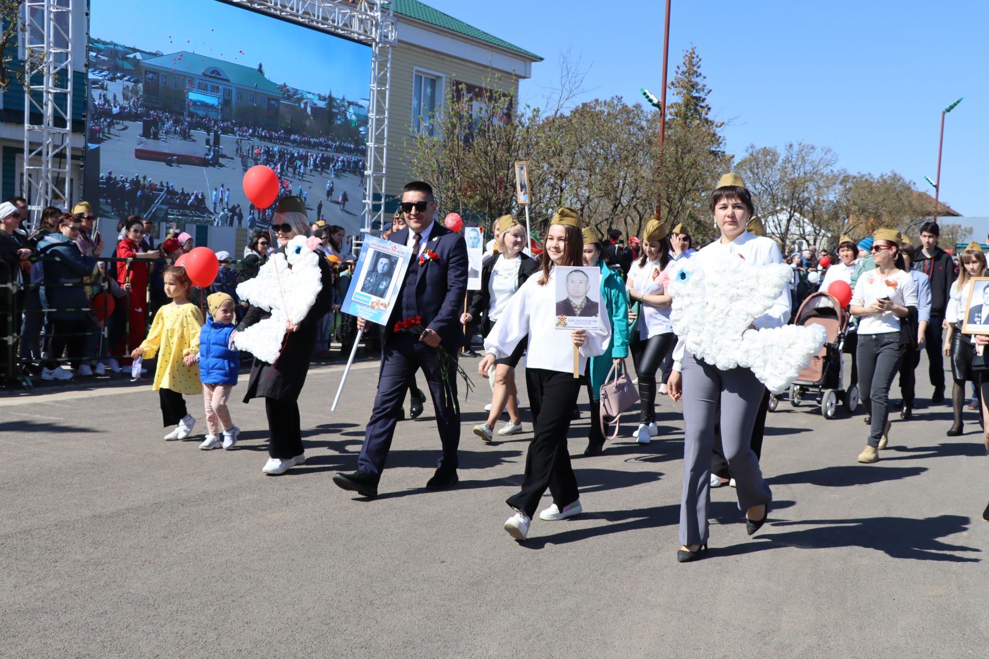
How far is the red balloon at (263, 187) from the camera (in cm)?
685.2
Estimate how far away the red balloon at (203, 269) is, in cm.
748.0
